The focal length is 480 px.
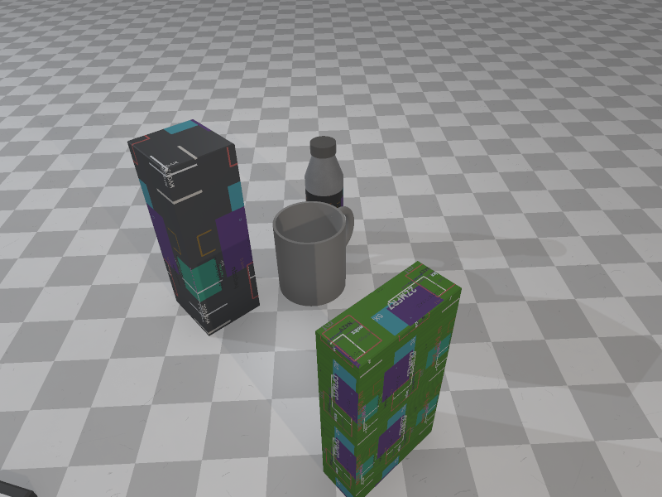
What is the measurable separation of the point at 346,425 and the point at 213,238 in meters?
0.223

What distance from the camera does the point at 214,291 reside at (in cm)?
49.2

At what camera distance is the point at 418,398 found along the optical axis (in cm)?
36.2

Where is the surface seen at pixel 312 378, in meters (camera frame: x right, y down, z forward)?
(-0.018, 0.127, 0.474)

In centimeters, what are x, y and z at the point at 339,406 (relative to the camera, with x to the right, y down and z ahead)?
(0.6, 10.2, 31.4)

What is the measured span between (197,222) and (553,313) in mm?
390

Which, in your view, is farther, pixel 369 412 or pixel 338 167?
pixel 338 167

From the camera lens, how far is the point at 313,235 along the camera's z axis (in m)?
0.581

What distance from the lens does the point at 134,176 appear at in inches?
30.63

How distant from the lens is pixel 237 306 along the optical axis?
1.724 ft

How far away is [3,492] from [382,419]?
305mm

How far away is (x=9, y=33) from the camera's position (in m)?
1.429

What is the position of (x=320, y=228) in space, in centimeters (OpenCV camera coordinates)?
(-1.2, -2.4, 57.2)

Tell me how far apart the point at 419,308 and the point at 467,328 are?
241mm

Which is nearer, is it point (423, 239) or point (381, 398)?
point (381, 398)

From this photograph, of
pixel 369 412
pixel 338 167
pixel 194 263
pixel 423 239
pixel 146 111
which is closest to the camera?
pixel 369 412

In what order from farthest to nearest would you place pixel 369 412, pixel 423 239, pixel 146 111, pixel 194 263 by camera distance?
pixel 146 111
pixel 423 239
pixel 194 263
pixel 369 412

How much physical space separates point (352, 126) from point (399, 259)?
1.269ft

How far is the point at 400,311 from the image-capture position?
0.301 m

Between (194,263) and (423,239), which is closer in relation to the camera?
(194,263)

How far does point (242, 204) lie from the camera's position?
18.20 inches

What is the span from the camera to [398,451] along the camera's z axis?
1.280ft

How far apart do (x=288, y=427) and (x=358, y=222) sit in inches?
12.50
